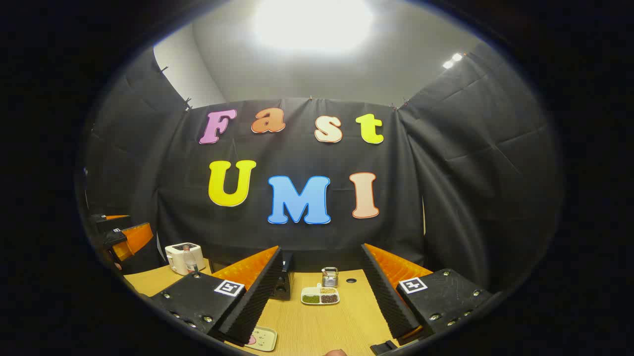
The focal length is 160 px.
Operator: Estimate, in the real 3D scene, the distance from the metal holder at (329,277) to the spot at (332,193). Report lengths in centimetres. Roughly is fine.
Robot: around 47 centimetres
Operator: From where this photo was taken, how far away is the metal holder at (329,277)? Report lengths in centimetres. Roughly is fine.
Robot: around 58 centimetres
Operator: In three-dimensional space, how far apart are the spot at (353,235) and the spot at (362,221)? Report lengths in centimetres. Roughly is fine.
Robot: around 10 centimetres
